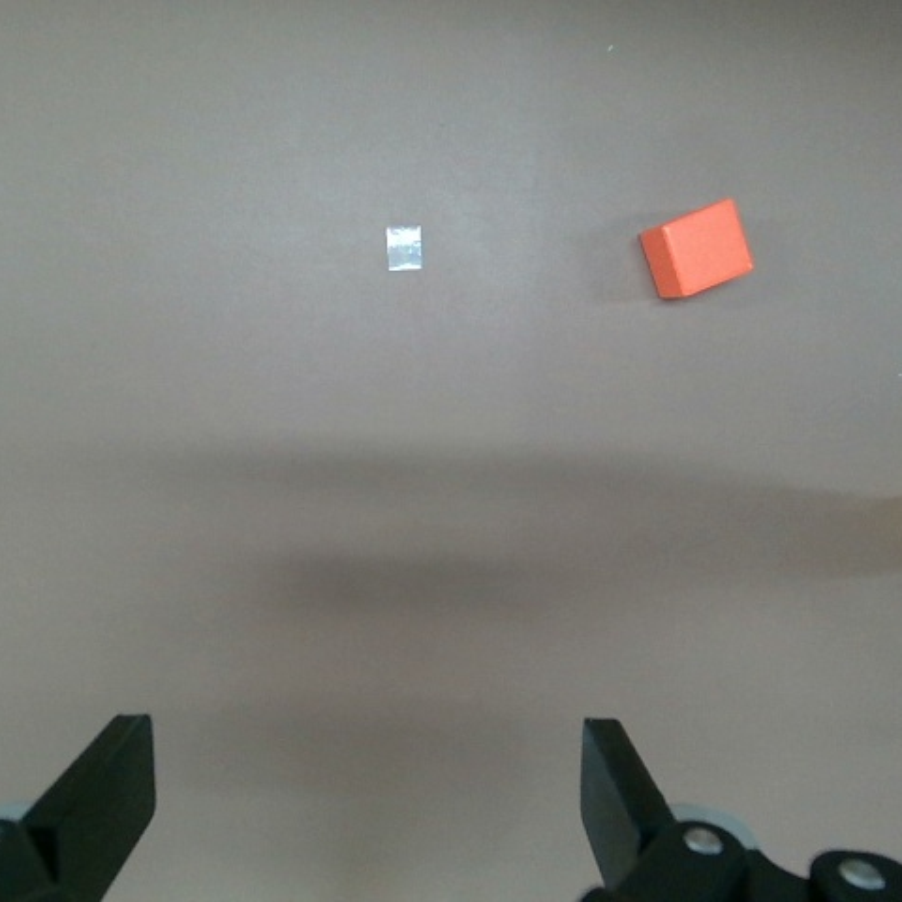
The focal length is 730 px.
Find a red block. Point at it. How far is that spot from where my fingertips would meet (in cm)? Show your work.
Where the fingertips would meet: pixel (369, 734), depth ≈ 16.4 cm
Red block: pixel (696, 252), depth ≈ 47.5 cm
Ahead = object depth - fingertip depth = 47.5 - 16.4 = 31.1 cm
Right of the fingertips ≈ 19.4 cm
Down from the fingertips ≈ -19.7 cm
Straight-line distance = √(ahead² + right² + down²) = √(31.1² + 19.4² + (-19.7)²) = 41.6 cm
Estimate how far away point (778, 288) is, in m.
0.526
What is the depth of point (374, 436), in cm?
54.2
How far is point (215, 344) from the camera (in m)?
0.529
